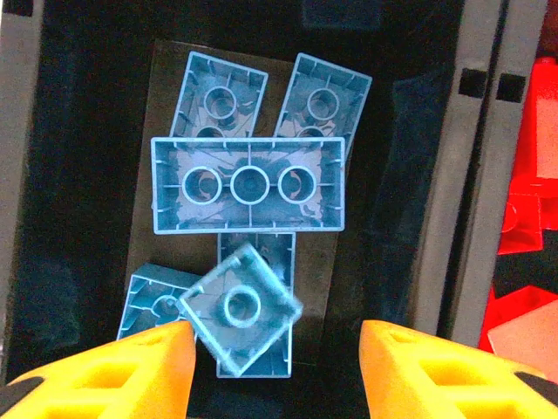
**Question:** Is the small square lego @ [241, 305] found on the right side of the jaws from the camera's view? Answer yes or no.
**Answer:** No.

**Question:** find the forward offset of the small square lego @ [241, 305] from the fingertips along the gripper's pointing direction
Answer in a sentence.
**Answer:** Ignoring sideways offset, the small square lego @ [241, 305] is ahead of the fingertips along the approach axis by 3.5 cm.

